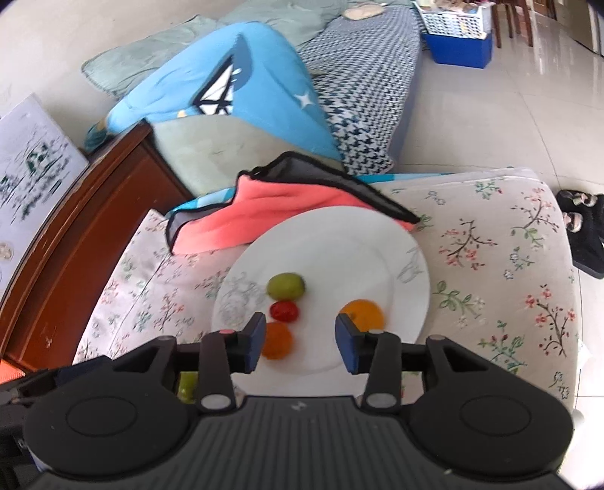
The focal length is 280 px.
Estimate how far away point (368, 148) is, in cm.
44.1
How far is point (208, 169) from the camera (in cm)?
45.9
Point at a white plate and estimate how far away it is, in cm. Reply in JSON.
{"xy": [349, 254], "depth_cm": 26.6}
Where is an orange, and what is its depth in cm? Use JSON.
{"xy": [278, 341], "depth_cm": 21.5}
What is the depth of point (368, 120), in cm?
43.5
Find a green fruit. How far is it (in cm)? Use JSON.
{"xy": [286, 286], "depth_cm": 24.4}
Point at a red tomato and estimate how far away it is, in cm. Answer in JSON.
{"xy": [282, 310], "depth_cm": 23.7}
